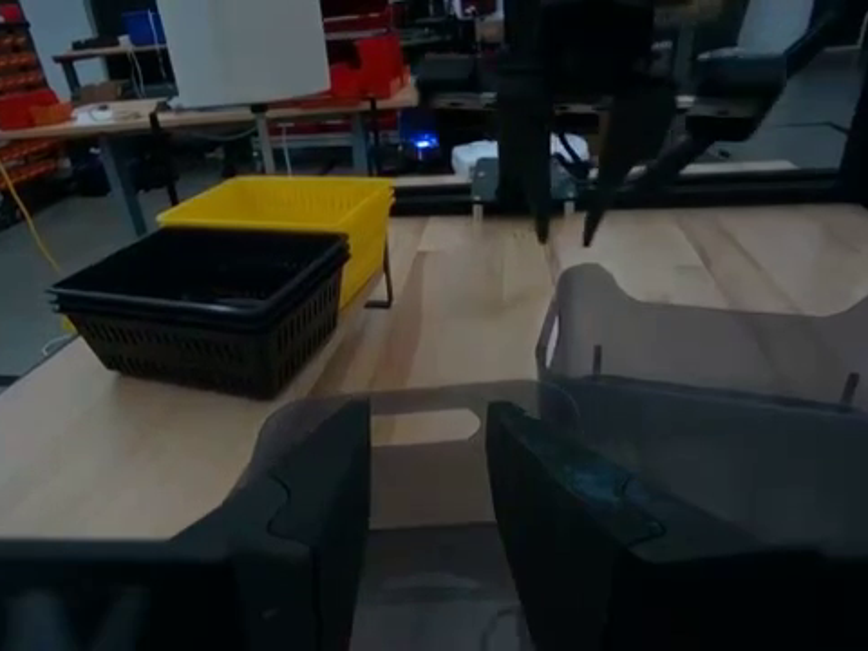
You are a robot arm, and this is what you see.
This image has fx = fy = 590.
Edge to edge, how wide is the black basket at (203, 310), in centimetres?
Approximately 17.1 centimetres.

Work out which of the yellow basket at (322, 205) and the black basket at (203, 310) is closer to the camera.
The black basket.

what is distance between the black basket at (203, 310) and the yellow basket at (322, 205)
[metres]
Approximately 0.217 metres.

